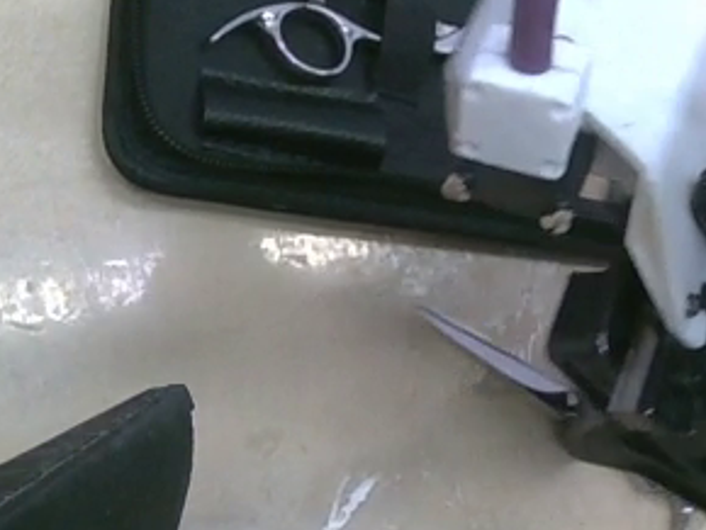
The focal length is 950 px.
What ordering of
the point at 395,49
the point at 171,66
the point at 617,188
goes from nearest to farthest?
1. the point at 617,188
2. the point at 171,66
3. the point at 395,49

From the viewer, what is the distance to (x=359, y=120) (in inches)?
11.11

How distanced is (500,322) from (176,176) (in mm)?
114

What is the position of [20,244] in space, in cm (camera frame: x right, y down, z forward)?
(-8.1, -0.5, 25.2)

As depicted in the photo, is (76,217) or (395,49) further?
(395,49)

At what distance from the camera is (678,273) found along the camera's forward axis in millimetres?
180

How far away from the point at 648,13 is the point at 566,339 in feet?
0.233

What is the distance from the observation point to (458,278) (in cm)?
30.5

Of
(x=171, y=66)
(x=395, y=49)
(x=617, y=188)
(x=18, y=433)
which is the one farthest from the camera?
(x=395, y=49)

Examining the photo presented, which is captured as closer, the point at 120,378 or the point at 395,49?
the point at 120,378

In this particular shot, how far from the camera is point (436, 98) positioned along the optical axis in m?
0.303

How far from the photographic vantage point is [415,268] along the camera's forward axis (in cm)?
29.9

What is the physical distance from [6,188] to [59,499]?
0.524 feet

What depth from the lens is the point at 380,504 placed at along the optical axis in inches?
10.96

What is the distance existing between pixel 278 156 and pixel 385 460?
0.306 feet

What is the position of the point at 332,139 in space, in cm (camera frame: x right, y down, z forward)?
(-0.5, -3.6, 27.5)

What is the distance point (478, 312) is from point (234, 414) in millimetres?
86

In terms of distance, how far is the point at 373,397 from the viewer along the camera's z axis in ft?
0.931

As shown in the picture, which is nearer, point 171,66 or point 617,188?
point 617,188

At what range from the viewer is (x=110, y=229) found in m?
0.262

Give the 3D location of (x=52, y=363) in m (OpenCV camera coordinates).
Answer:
(-0.073, 0.024, 0.249)

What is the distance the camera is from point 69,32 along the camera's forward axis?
26.8 centimetres

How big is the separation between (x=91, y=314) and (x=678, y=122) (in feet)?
0.520
